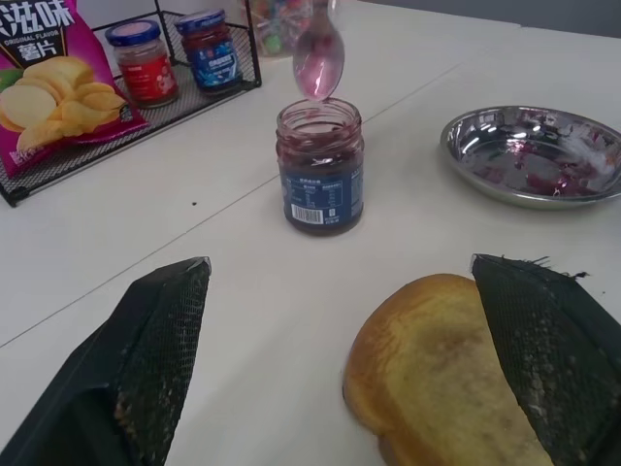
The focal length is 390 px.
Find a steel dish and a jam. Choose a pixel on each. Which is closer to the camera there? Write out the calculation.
Steel dish: pixel (536, 156), depth ≈ 31.2 cm
Jam: pixel (320, 165), depth ≈ 23.1 cm
Depths: 23.1 < 31.2
Closer to the camera: jam
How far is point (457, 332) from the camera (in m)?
0.186
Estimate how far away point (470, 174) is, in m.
0.281
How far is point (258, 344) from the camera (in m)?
0.213
